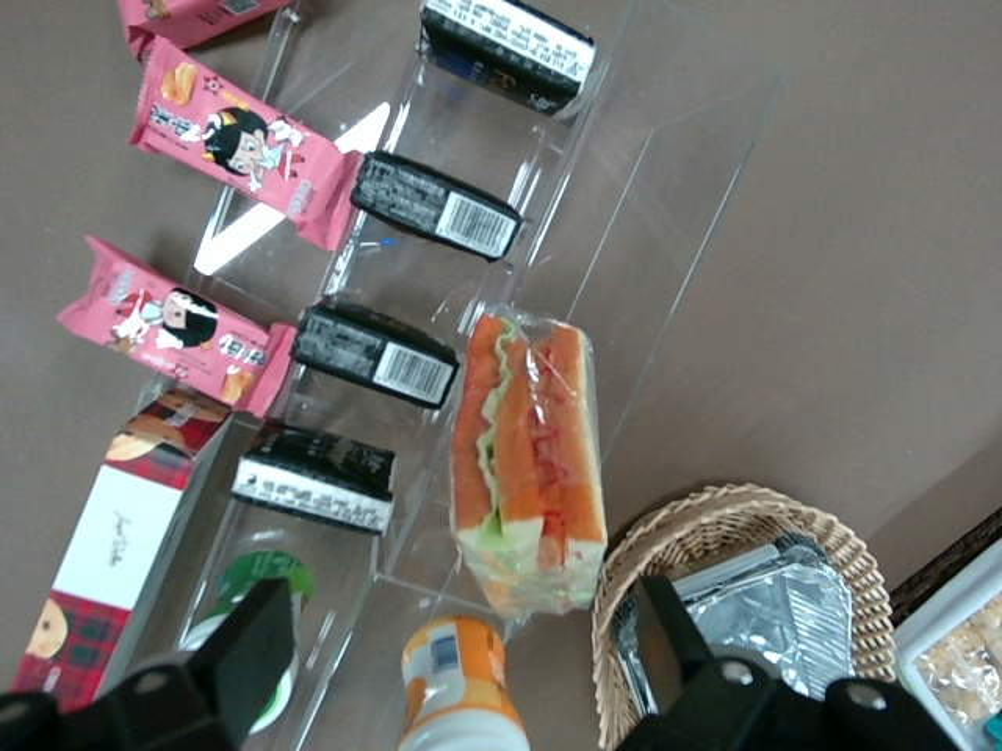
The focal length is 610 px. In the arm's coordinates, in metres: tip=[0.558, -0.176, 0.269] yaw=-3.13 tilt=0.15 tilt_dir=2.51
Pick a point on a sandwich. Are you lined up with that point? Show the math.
Sandwich: pixel (528, 456)
Going straight down, the gripper lands at: (464, 532)
Error right in the picture ≈ 0.021 m
Error up in the picture ≈ 0.017 m
Picture right, in the arm's axes = (cos(yaw), sin(yaw)) = (cos(-3.13), sin(-3.13)) = (-1.000, -0.012)
Picture up, in the arm's axes = (-sin(yaw), cos(yaw)) = (0.012, -1.000)
Move = error right * picture right + error up * picture up = 0.021 * (-1.000, -0.012) + 0.017 * (0.012, -1.000) = (-0.021, -0.017) m
New position = tip + move = (0.558, -0.176) + (-0.021, -0.017) = (0.537, -0.193) m
Length of the move = sqrt((-0.021)^2 + (-0.017)^2) = 0.027 m
Lined up (within 0.02 m)? 0.027 >= 0.02, so no
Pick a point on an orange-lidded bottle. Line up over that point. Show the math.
Orange-lidded bottle: pixel (459, 676)
Going straight down, the gripper lands at: (464, 532)
Error right in the picture ≈ -0.004 m
Error up in the picture ≈ -0.095 m
Picture right, in the arm's axes = (cos(yaw), sin(yaw)) = (cos(-3.13), sin(-3.13)) = (-1.000, -0.012)
Picture up, in the arm's axes = (-sin(yaw), cos(yaw)) = (0.012, -1.000)
Move = error right * picture right + error up * picture up = -0.004 * (-1.000, -0.012) + (-0.095) * (0.012, -1.000) = (0.003, 0.095) m
New position = tip + move = (0.558, -0.176) + (0.003, 0.095) = (0.561, -0.081) m
Length of the move = sqrt(0.003^2 + 0.095^2) = 0.095 m
Lined up before moving (within 0.02 m)? 0.095 >= 0.02, so no
